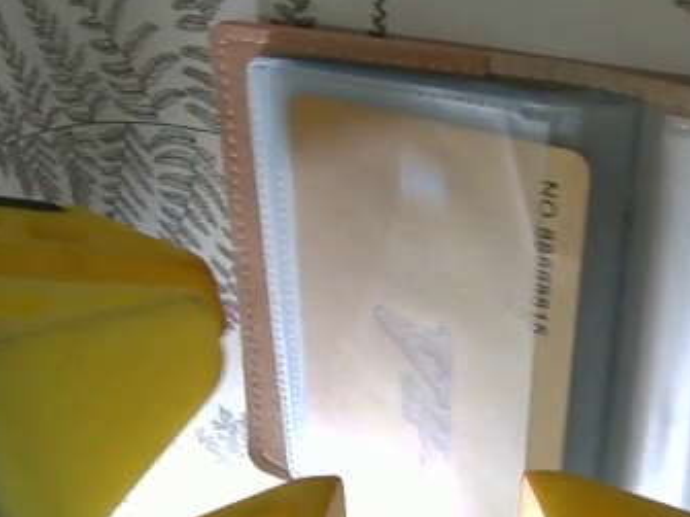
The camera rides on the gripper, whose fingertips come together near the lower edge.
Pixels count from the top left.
Distance, please: fingertips to the orange-gold card at <439, 231>. Give it in cm. -> 4.4 centimetres
